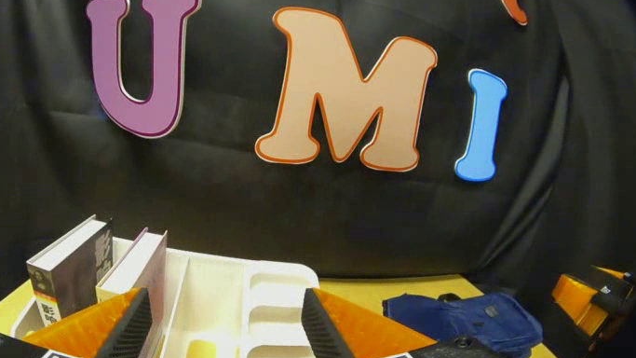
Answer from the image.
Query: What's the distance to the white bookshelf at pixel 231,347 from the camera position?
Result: Maybe 0.391 m.
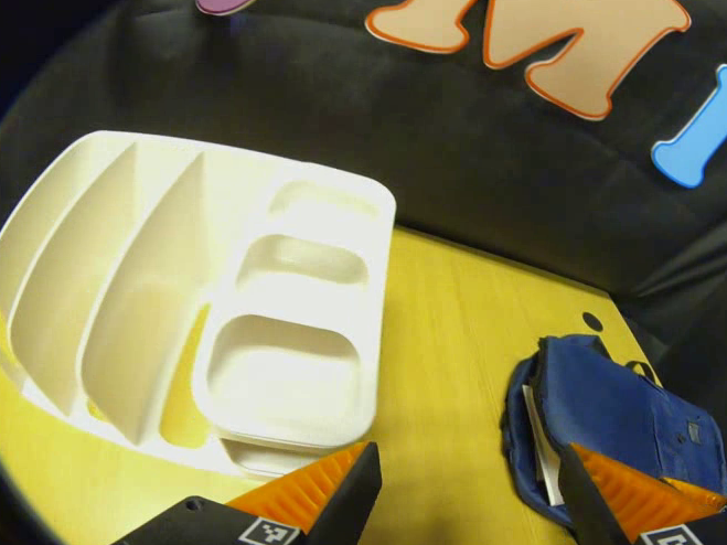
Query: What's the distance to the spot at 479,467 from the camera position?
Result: Maybe 0.304 m.
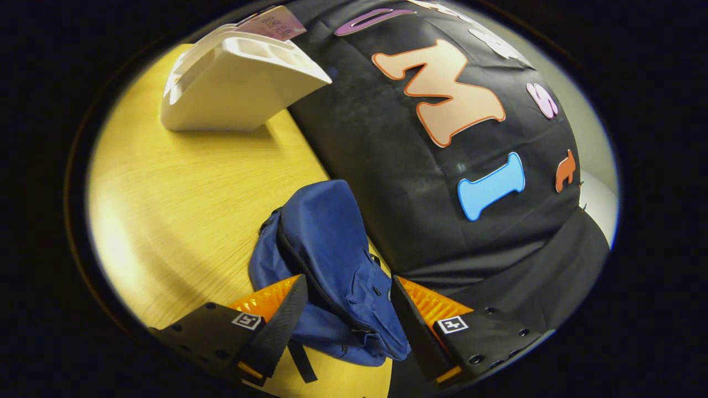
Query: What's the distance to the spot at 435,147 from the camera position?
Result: Maybe 0.457 m.
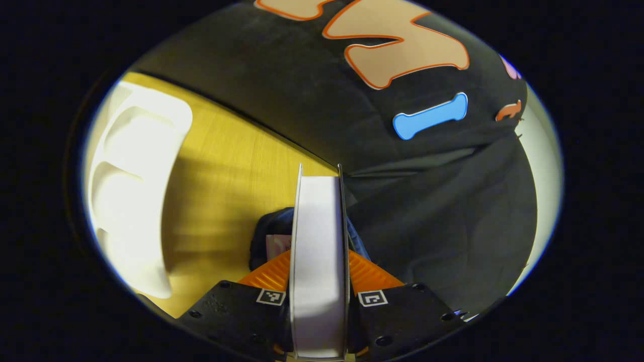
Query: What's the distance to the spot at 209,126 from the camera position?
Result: Maybe 0.297 m.
